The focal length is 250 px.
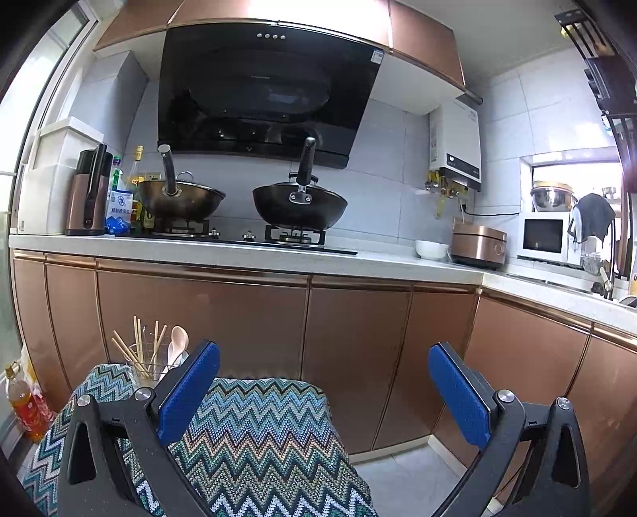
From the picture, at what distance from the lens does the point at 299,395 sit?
1.685ft

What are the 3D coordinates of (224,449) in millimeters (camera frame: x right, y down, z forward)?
(-177, 317, 323)

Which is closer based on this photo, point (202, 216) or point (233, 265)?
point (233, 265)

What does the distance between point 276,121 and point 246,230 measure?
494 millimetres

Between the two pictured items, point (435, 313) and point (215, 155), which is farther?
point (215, 155)

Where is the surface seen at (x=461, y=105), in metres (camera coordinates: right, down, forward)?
(0.838, -1.013, 1.067)

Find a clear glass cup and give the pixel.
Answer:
[145, 368]

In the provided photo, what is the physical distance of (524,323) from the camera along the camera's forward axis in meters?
0.537

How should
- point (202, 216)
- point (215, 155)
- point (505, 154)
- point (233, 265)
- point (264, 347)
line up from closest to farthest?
1. point (233, 265)
2. point (264, 347)
3. point (202, 216)
4. point (215, 155)
5. point (505, 154)

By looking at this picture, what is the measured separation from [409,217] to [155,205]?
1179mm

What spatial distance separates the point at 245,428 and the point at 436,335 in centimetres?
61.3

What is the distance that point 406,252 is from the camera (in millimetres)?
1276

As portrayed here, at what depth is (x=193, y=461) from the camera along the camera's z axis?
0.274m

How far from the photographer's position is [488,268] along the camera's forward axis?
108.4cm

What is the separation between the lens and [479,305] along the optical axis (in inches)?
28.54

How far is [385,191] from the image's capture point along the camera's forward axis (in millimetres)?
1191

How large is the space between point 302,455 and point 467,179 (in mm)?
1448

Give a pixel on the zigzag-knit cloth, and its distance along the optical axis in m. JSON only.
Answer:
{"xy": [254, 429], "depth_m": 0.392}

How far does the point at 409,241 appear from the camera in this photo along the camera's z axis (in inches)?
50.02
